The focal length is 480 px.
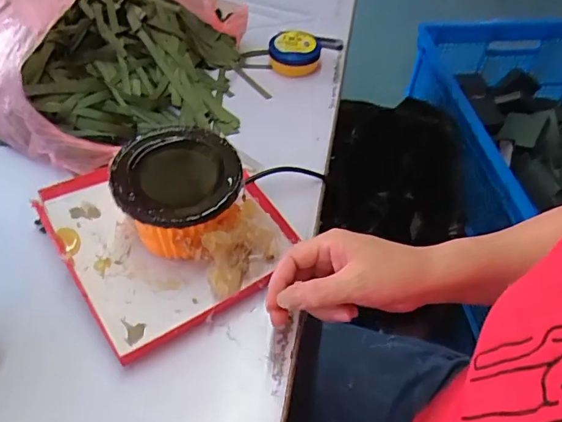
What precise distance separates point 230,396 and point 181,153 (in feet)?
0.73

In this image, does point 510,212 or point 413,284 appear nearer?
point 413,284

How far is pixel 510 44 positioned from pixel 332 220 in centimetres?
70.5

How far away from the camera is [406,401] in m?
0.51

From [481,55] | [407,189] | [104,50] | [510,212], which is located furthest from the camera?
[481,55]

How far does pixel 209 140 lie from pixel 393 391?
1.084 feet

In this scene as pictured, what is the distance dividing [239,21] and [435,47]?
0.79 meters

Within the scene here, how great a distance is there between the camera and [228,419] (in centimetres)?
38.3

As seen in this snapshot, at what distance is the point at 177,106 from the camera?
0.60 meters

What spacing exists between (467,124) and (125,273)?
36.56 inches

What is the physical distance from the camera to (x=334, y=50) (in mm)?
725

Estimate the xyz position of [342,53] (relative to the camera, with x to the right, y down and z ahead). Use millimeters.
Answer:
(90, -232, 706)

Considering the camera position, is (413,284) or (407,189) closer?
(413,284)

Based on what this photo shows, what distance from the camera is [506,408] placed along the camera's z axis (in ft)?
0.86

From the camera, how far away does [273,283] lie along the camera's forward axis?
0.38 metres

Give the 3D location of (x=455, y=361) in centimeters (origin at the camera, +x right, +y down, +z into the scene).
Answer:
(19.4, 16.7, 53.5)

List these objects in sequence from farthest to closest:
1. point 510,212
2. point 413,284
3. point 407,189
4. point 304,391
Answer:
point 407,189, point 510,212, point 304,391, point 413,284

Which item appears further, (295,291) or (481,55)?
(481,55)

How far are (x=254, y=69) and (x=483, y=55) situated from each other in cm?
89.0

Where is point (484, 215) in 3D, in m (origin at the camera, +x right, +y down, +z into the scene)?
(0.429, 0.010, 1.016)

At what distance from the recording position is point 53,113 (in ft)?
1.71

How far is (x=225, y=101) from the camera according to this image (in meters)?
0.64

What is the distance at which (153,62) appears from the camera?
2.060ft
